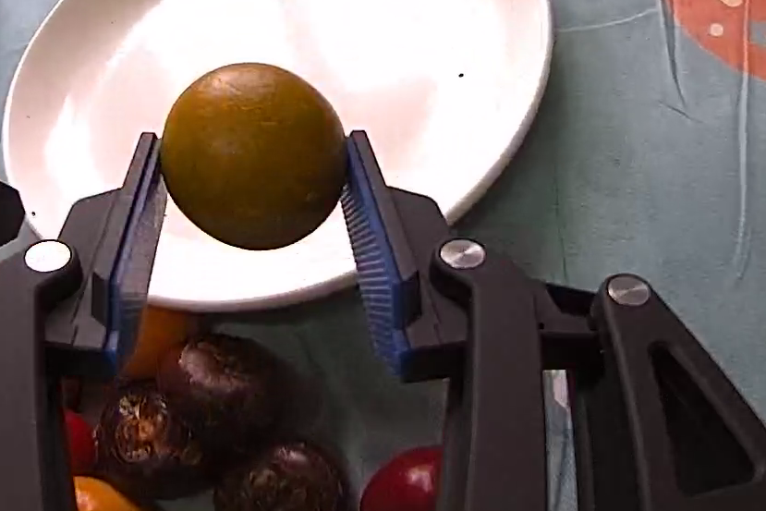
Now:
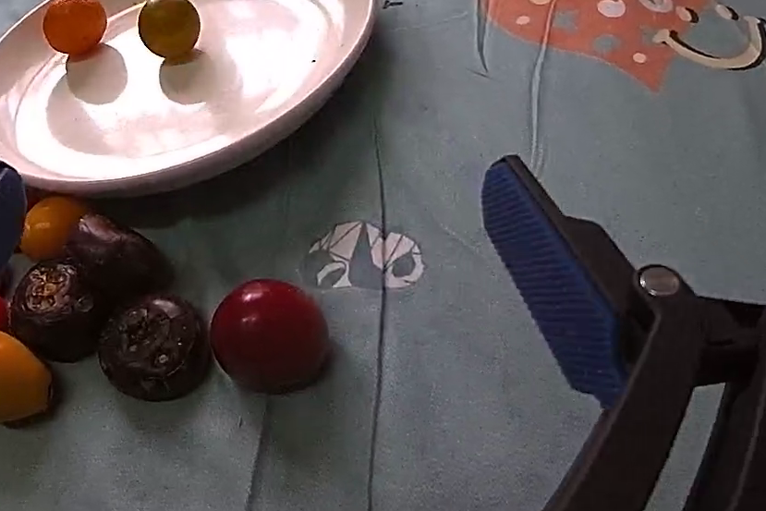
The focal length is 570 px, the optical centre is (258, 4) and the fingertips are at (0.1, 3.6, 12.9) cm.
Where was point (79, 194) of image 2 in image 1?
[178, 309]
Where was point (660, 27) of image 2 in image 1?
out of view
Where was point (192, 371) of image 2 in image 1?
out of view
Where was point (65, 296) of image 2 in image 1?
[166, 445]
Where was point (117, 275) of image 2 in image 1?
[234, 433]
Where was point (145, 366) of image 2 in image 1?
out of view
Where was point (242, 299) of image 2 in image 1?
[404, 477]
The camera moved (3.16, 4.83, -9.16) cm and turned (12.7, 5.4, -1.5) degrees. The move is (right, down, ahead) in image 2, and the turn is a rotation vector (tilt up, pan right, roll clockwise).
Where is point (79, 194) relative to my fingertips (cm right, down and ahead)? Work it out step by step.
Same point in image 1: (178, 309)
Lens distortion: large, but it mostly cancels out here
Corrected for the turn = (178, 309) rotated by (-12.7, -5.4, 1.5) degrees = (92, 503)
Shift in y = 503 - 194 = 309 px
Pixels from centre = 503 - 4 = 499 px
Depth = (focal length * move down - pixels from centre * move ahead) / shift = (570 * 4.83 - 499 * (-9.16)) / 309 = (2753.1 - (-4570.84)) / 309 = 7323.94 / 309 = 23.7 cm
Right of the camera ~ -8.0 cm
Down from the camera ~ 8.5 cm
From the fingertips = (right, down, depth) - fingertips = (-8.0, 8.5, 23.7) - (0.1, 3.6, 12.9) = (-8.1, 4.9, 10.8) cm
Between the fingers? no
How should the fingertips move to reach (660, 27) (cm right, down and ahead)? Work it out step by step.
Same point in image 1: out of view, so can't triangulate
Depth by eye ~ 23.7 cm
Right of the camera ~ 20.5 cm
Down from the camera ~ 1.1 cm
From the fingertips = (right, down, depth) - fingertips = (20.5, 1.1, 23.7) - (0.1, 3.6, 12.9) = (20.4, -2.5, 10.8) cm
Between the fingers? no
